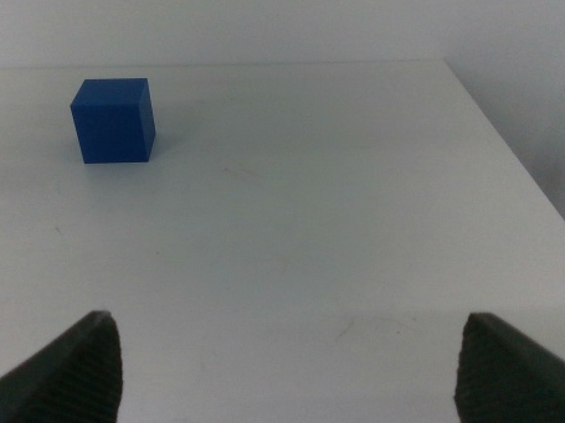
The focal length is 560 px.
The distance from the fingertips to the blue cube is 35.0 cm.
